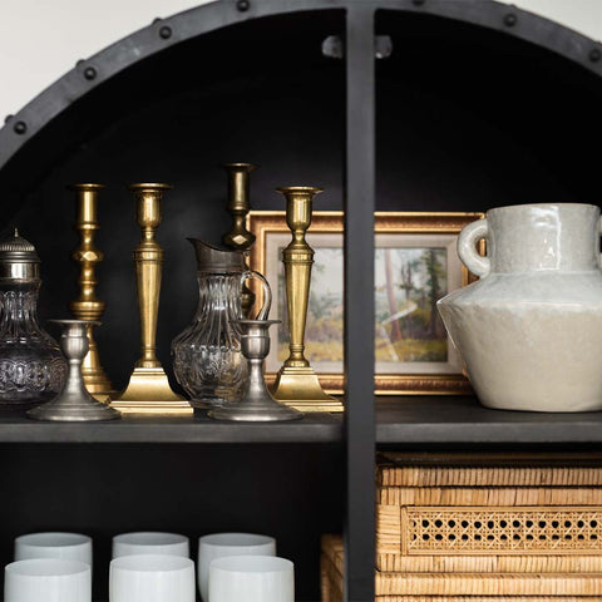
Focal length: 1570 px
Q1. Camera distance of the glass pitcher at column 216, row 329?
A1. 1.56 meters.

Q2. Depth to the silver candlestick at column 74, row 381, please.
A2. 1.46 meters.

Q3. Depth to the pewter candlestick at column 256, row 383, please.
A3. 1.46 meters.

Q4. What's the camera's distance to the white ceramic cup at column 151, row 544?
A4. 1.58 meters.

Q5. What's the distance to the spot at column 301, row 432 from the camera position?
A5. 1.40 meters.

Q6. From the camera, how far is the short brass candlestick at column 149, row 291?
A6. 1.54 meters.

